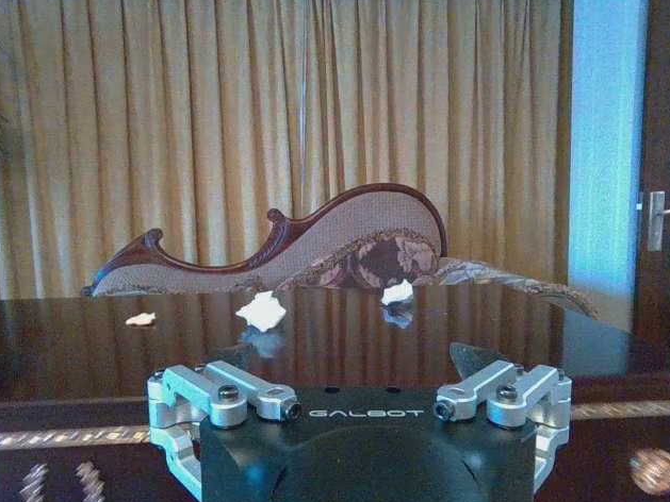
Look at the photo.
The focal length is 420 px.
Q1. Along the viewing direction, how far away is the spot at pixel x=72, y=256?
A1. 94.8 in

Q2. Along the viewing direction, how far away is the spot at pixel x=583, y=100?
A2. 81.3 in

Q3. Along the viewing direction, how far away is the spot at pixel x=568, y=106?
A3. 99.5 in

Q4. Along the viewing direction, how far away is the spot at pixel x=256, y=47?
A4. 93.6 in

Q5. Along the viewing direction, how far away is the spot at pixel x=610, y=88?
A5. 72.9 in

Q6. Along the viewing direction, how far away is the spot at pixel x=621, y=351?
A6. 17.0 in

